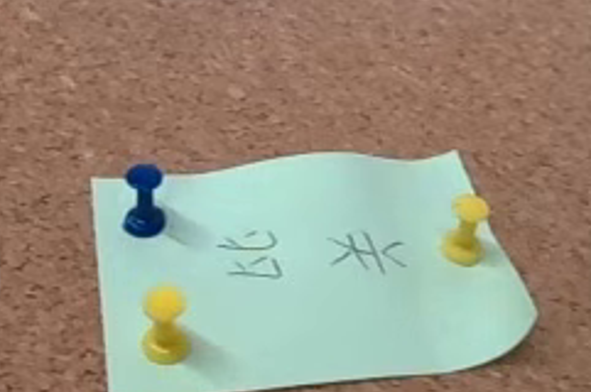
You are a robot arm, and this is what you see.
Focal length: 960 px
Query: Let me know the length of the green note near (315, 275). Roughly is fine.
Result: 7cm
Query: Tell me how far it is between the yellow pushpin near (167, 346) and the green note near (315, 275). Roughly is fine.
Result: 3cm
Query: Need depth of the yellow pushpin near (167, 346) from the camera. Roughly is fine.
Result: 16cm
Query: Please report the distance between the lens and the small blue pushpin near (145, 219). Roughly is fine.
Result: 18cm
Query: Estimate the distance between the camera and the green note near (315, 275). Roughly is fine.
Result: 17cm
